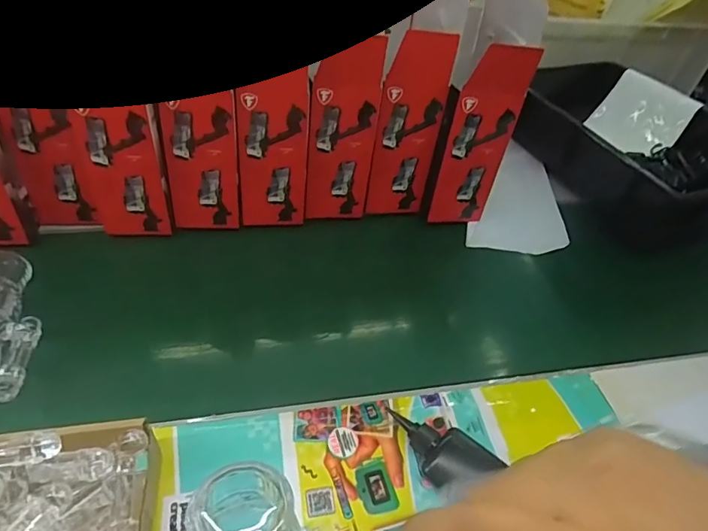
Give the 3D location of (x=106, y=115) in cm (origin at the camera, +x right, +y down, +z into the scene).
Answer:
(-27.5, -16.7, 53.9)

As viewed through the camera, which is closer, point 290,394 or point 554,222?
point 554,222

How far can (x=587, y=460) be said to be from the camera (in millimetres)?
166

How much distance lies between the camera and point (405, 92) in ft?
1.973

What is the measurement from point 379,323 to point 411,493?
1.383 ft

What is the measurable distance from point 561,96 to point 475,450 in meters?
0.791

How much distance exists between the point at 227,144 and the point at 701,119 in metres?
0.727

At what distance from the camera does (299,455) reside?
449 millimetres

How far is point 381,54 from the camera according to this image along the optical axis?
1.837 ft

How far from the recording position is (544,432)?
0.494 metres

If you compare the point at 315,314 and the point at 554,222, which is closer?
the point at 554,222

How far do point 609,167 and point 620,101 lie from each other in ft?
0.849

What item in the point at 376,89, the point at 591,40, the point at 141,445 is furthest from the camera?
the point at 591,40

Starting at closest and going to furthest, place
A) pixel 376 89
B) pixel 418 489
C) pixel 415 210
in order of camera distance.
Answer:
pixel 418 489 < pixel 376 89 < pixel 415 210

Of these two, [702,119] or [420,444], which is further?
[702,119]

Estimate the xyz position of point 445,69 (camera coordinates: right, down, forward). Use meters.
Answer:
(0.110, -0.238, 0.588)

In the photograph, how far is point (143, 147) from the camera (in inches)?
22.19

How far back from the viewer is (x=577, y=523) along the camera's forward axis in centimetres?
14.5

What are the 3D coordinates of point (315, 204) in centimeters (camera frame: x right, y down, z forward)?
(-5.4, -8.5, 68.3)

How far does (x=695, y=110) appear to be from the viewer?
785 mm

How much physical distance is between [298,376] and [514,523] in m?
0.744

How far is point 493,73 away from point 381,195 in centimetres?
21.8

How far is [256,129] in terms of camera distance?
58.5 centimetres
